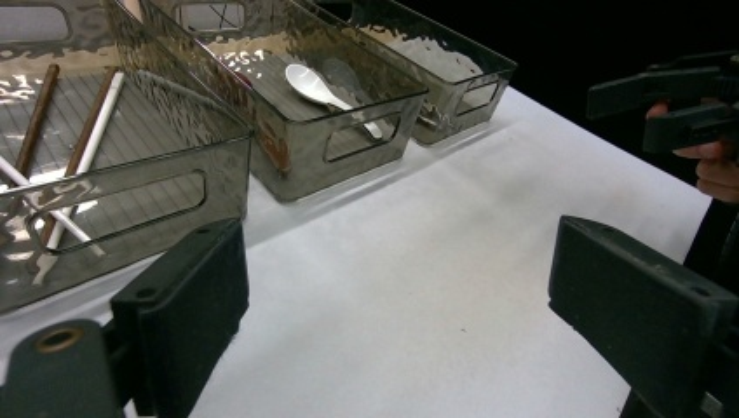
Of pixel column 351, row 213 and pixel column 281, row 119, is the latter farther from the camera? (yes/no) No.
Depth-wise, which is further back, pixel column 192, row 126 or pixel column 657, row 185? Pixel column 657, row 185.
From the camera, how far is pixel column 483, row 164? 42.1 cm.
